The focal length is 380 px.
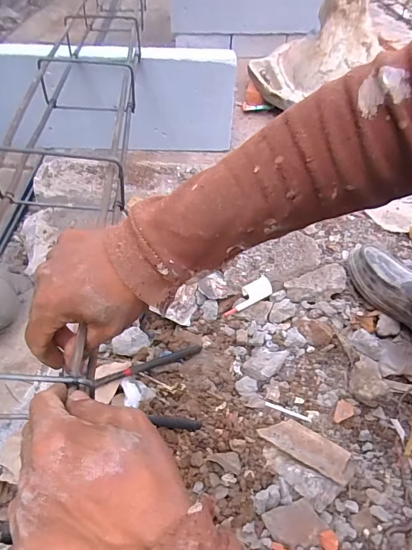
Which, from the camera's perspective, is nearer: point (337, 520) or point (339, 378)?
point (337, 520)

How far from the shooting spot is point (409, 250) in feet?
2.561

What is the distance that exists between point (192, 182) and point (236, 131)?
86.8 centimetres

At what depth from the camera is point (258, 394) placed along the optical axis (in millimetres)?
516

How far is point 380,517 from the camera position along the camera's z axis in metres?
0.404

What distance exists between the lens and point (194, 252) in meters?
0.263

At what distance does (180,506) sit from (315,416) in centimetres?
35.0

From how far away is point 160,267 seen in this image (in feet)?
0.851

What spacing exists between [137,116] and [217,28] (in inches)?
31.59

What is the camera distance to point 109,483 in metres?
0.180

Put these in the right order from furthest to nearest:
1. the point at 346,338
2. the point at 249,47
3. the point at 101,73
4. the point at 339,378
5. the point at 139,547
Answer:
the point at 249,47
the point at 101,73
the point at 346,338
the point at 339,378
the point at 139,547

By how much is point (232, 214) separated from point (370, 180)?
0.091 metres

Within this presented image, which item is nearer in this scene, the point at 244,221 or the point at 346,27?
the point at 244,221

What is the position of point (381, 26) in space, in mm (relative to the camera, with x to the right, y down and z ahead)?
(709, -997, 1640)

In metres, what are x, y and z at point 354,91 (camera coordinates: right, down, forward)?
(0.088, -0.108, 0.237)

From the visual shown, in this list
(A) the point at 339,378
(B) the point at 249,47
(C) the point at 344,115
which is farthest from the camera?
(B) the point at 249,47

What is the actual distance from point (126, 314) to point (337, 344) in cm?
40.4

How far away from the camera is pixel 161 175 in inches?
36.41

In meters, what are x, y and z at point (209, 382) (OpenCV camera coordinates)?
(0.004, 0.153, 0.522)

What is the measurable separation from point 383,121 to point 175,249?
0.146m

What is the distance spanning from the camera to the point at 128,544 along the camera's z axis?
0.172 metres

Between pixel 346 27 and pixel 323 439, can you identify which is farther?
pixel 346 27

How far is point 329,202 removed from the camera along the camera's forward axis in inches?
10.40
